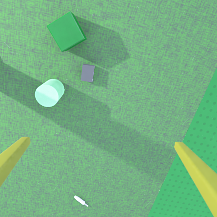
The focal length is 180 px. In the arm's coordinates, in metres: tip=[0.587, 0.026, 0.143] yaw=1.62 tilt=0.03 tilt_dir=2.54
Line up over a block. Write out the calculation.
Block: at (87, 73)
Where the gripper would land: (103, 79)
Offset right in the picture ≈ -0.028 m
Offset up in the picture ≈ 0.013 m
Picture right, in the arm's axes = (cos(yaw), sin(yaw)) = (cos(1.62), sin(1.62)) = (-0.049, 0.999)
Picture up, in the arm's axes = (-sin(yaw), cos(yaw)) = (-0.999, -0.049)
Move = offset right * picture right + offset up * picture up = -0.028 * (-0.049, 0.999) + 0.013 * (-0.999, -0.049) = (-0.012, -0.029) m
Target = tip + move = (0.587, 0.026) + (-0.012, -0.029) = (0.575, -0.003) m
Length of the move = sqrt((-0.012)^2 + (-0.029)^2) = 0.031 m
Lined up before moving (within 0.02 m)? 0.031 >= 0.02, so no
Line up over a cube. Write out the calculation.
Cube: at (66, 32)
Where the gripper would land: (103, 79)
Offset right in the picture ≈ -0.058 m
Offset up in the picture ≈ 0.079 m
Picture right, in the arm's axes = (cos(yaw), sin(yaw)) = (cos(1.62), sin(1.62)) = (-0.049, 0.999)
Picture up, in the arm's axes = (-sin(yaw), cos(yaw)) = (-0.999, -0.049)
Move = offset right * picture right + offset up * picture up = -0.058 * (-0.049, 0.999) + 0.079 * (-0.999, -0.049) = (-0.076, -0.062) m
Target = tip + move = (0.587, 0.026) + (-0.076, -0.062) = (0.511, -0.036) m
Length of the move = sqrt((-0.076)^2 + (-0.062)^2) = 0.098 m
Lined up before moving (within 0.02 m)? 0.098 >= 0.02, so no
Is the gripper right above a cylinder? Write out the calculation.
Cylinder: at (49, 93)
Where the gripper would land: (103, 79)
Offset right in the picture ≈ -0.090 m
Offset up in the picture ≈ -0.017 m
Picture right, in the arm's axes = (cos(yaw), sin(yaw)) = (cos(1.62), sin(1.62)) = (-0.049, 0.999)
Picture up, in the arm's axes = (-sin(yaw), cos(yaw)) = (-0.999, -0.049)
Move = offset right * picture right + offset up * picture up = -0.090 * (-0.049, 0.999) + (-0.017) * (-0.999, -0.049) = (0.021, -0.089) m
Target = tip + move = (0.587, 0.026) + (0.021, -0.089) = (0.608, -0.063) m
Length of the move = sqrt(0.021^2 + (-0.089)^2) = 0.091 m
Lined up (within 0.02 m)? 0.091 >= 0.02, so no
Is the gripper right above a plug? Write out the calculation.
Plug: at (80, 200)
Where the gripper would land: (103, 79)
Offset right in the picture ≈ -0.048 m
Offset up in the picture ≈ -0.304 m
Picture right, in the arm's axes = (cos(yaw), sin(yaw)) = (cos(1.62), sin(1.62)) = (-0.049, 0.999)
Picture up, in the arm's axes = (-sin(yaw), cos(yaw)) = (-0.999, -0.049)
Move = offset right * picture right + offset up * picture up = -0.048 * (-0.049, 0.999) + (-0.304) * (-0.999, -0.049) = (0.306, -0.033) m
Target = tip + move = (0.587, 0.026) + (0.306, -0.033) = (0.893, -0.007) m
Length of the move = sqrt(0.306^2 + (-0.033)^2) = 0.308 m
Lined up (within 0.02 m)? 0.308 >= 0.02, so no
